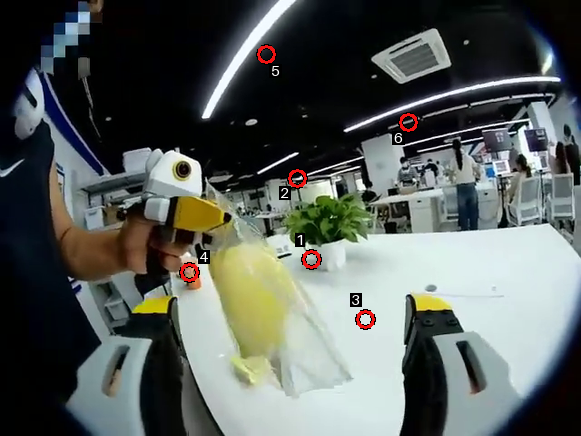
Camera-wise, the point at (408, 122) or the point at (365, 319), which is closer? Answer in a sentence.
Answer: The point at (365, 319) is closer to the camera.
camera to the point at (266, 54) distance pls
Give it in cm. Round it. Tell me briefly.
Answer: About 166 cm from the camera.
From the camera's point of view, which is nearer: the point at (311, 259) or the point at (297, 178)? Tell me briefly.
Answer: The point at (311, 259), I think.
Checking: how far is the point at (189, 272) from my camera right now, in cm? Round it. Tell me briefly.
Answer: Somewhere near 81 cm.
